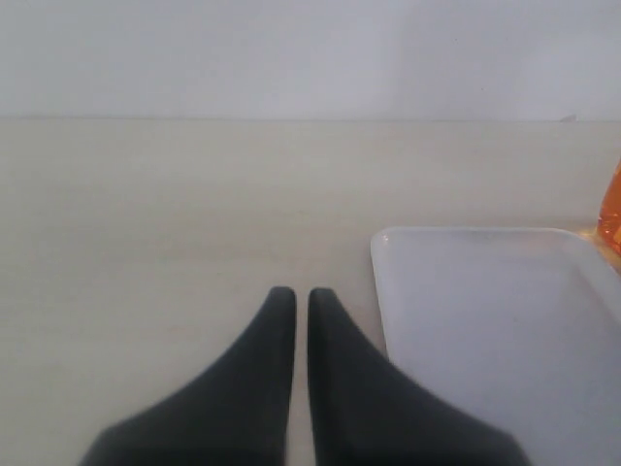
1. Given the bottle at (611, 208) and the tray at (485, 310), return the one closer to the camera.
The tray
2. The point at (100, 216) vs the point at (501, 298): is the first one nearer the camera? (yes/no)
No
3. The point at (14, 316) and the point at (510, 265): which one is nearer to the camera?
The point at (14, 316)
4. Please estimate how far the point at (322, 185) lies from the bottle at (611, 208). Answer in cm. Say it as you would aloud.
Twenty-seven centimetres
